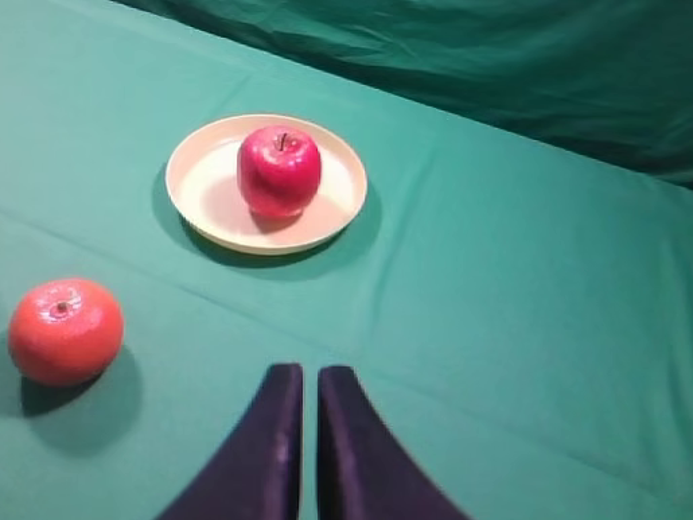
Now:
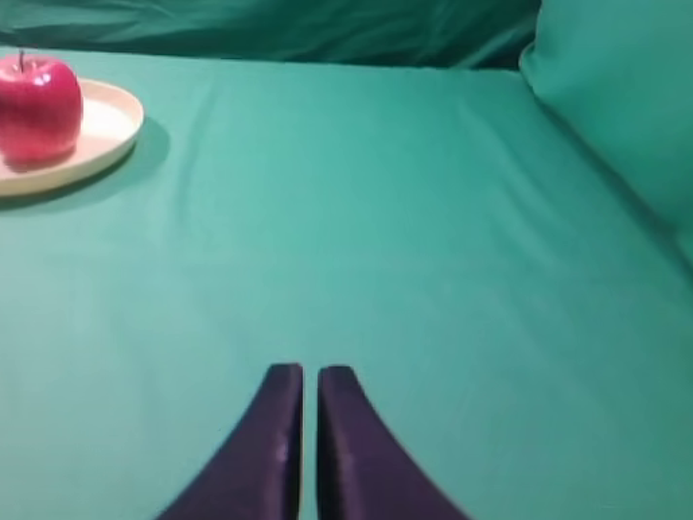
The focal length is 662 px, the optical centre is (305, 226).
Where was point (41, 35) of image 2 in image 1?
[294, 42]
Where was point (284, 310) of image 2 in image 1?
[439, 451]
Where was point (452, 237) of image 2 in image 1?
[604, 417]
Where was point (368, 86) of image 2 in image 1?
[578, 188]
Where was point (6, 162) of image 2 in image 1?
[251, 212]
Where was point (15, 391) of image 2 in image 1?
hidden
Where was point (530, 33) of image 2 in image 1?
out of view
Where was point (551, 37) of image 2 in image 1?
out of view
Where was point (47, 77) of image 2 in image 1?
[299, 160]
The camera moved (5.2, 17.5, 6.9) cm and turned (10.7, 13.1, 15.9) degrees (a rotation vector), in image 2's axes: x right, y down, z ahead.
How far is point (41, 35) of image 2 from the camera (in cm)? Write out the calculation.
Same point in image 1: (294, 42)
Lens distortion: small
Without the rotation = (294, 42) rotated by (-10.7, -13.1, -15.9) degrees = (110, 196)
Parallax in y = 196 - 35 = 161 px
Pixels from centre = 196 - 226 = -30 px
Depth = (focal length · move down - pixels from centre · move ahead) / parallax = (662 · 17.5 - (-30) · 6.9) / 161 = (11585 - (-207)) / 161 = 11792 / 161 = 73.2 cm
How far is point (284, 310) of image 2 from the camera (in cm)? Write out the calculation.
Same point in image 1: (439, 451)
Lens distortion: small
Without the rotation = (439, 451) rotated by (-10.7, -13.1, -15.9) degrees = (368, 561)
Parallax in y = 561 - 310 = 251 px
Pixels from centre = 561 - 226 = 335 px
Depth = (focal length · move down - pixels from centre · move ahead) / parallax = (662 · 17.5 - 335 · 6.9) / 251 = (11585 - 2311.5) / 251 = 9273.5 / 251 = 36.9 cm
